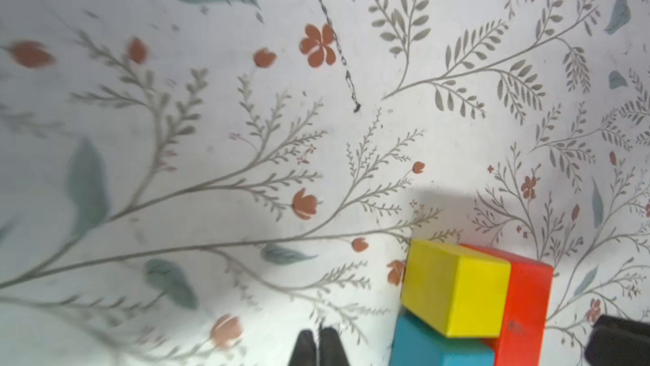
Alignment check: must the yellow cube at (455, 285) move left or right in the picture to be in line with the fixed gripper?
Left.
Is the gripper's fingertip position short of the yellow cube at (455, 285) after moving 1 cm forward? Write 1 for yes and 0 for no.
1
